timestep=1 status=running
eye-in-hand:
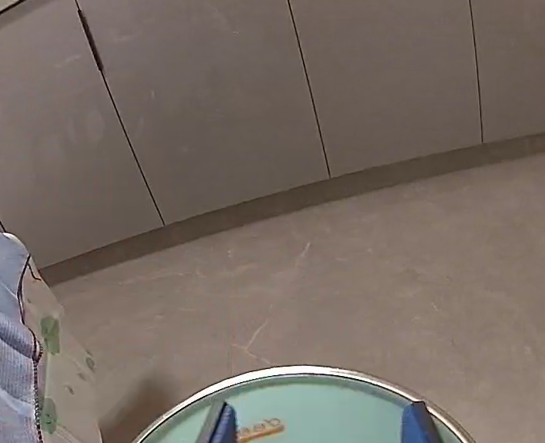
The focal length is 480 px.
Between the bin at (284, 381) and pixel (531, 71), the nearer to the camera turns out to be the bin at (284, 381).
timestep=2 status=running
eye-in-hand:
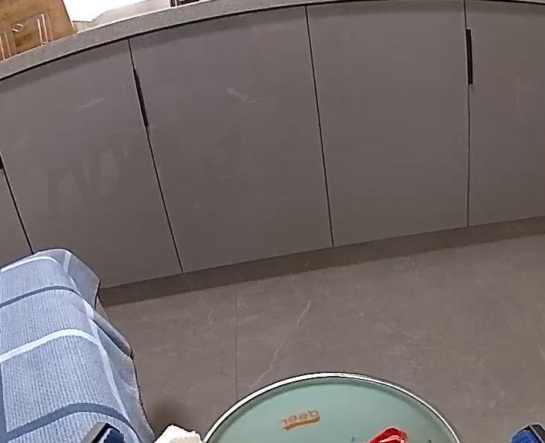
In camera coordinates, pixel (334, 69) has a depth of 112 cm.
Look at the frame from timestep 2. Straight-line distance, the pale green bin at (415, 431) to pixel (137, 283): 109 cm.
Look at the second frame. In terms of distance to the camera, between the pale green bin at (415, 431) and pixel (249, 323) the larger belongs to pixel (249, 323).
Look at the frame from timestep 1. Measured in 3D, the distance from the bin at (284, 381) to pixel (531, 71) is 110 cm.
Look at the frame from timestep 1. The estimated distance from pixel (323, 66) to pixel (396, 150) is 28 cm.
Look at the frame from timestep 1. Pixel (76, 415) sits 46 cm from the camera.
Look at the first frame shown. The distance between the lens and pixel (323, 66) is 101 cm.
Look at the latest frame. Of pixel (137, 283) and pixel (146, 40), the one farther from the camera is pixel (137, 283).
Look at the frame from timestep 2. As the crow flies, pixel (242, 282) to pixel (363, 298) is 36 cm.
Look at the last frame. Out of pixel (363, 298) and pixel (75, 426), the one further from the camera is pixel (363, 298).
